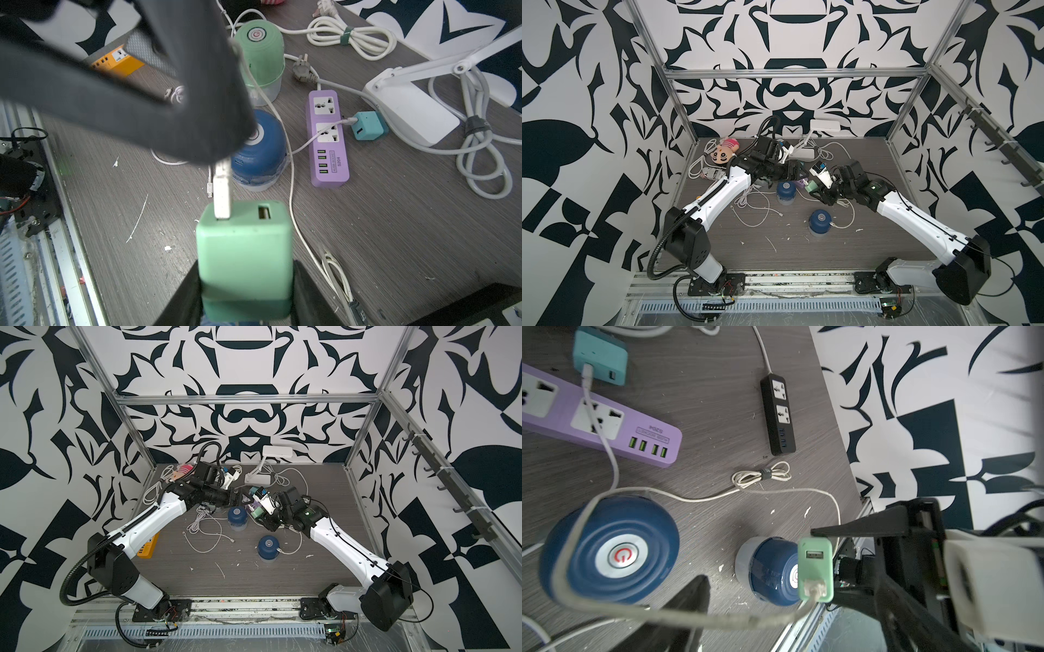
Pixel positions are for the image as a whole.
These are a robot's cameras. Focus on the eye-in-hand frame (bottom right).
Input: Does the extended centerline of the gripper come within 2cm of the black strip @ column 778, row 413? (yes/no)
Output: No.
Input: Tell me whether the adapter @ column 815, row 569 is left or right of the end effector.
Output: The adapter @ column 815, row 569? right.
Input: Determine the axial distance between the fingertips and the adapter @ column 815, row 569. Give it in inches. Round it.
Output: 1in in the pointing direction.
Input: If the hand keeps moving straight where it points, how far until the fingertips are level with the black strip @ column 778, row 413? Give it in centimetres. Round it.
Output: 34cm from the fingertips.
